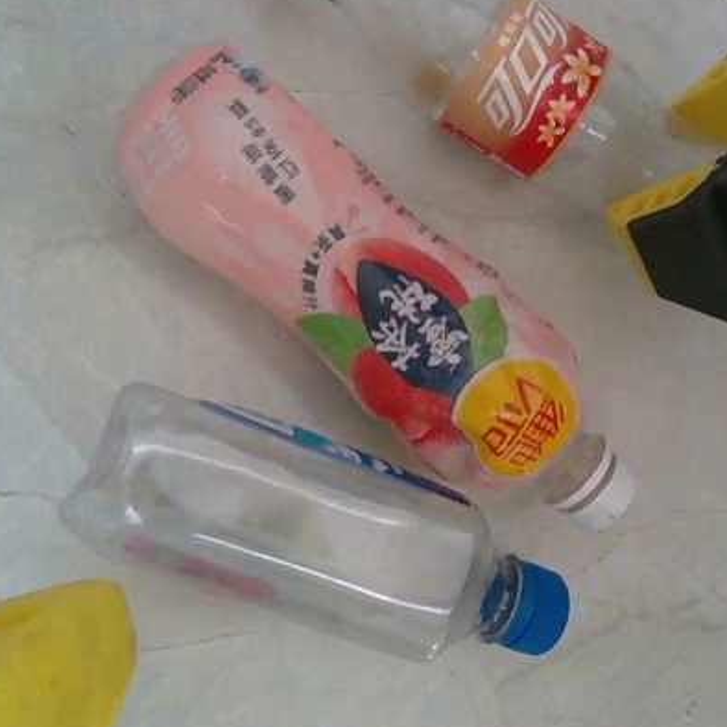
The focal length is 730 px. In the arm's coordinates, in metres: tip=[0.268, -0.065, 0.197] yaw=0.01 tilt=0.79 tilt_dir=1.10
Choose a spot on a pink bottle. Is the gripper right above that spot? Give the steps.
Pink bottle: pixel (351, 314)
Spot straight below the gripper: (283, 562)
Offset right in the picture ≈ 0.016 m
Offset up in the picture ≈ 0.073 m
Picture right, in the arm's axes = (cos(yaw), sin(yaw)) = (cos(0.01), sin(0.01)) = (1.000, 0.010)
Picture up, in the arm's axes = (-sin(yaw), cos(yaw)) = (-0.010, 1.000)
Move = offset right × picture right + offset up × picture up = 0.016 × (1.000, 0.010) + 0.073 × (-0.010, 1.000) = (0.015, 0.073) m
Target = tip + move = (0.268, -0.065) + (0.015, 0.073) = (0.283, 0.008) m
Length of the move = √(0.015² + 0.073²) = 0.075 m
Lined up (within 0.02 m)? 0.075 ≥ 0.02, so no
